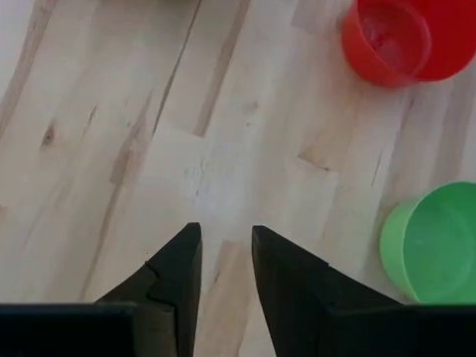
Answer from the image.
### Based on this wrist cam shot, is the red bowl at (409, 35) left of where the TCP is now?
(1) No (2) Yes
1

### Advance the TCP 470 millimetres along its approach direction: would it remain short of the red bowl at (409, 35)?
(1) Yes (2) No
2

